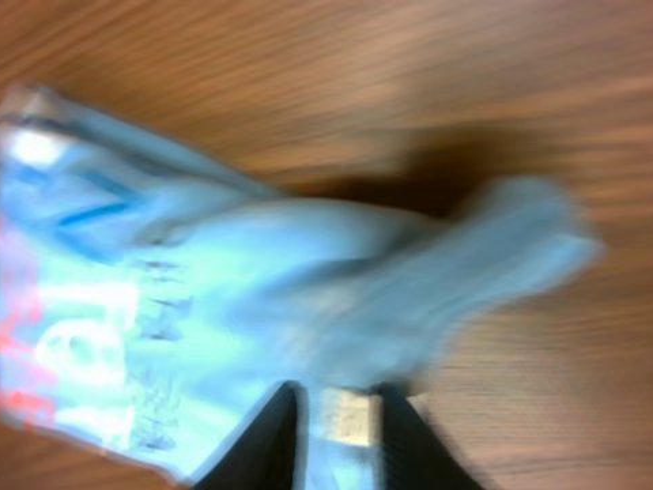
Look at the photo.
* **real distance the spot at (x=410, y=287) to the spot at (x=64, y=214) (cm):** 15.4
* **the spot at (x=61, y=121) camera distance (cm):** 20.8
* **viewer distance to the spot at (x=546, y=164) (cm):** 16.9
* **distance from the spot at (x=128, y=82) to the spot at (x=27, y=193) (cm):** 6.8
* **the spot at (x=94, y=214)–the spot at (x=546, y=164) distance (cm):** 18.8
